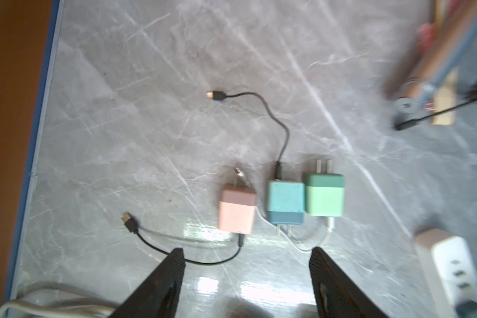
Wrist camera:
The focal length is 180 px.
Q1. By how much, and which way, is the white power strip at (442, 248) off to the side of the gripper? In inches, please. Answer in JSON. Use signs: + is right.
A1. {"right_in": 9}

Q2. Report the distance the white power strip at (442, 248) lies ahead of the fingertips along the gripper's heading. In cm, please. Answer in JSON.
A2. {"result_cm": 8}

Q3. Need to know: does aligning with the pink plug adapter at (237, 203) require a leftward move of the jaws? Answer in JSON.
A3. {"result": true}

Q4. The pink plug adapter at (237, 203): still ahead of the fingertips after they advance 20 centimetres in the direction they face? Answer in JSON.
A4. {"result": false}

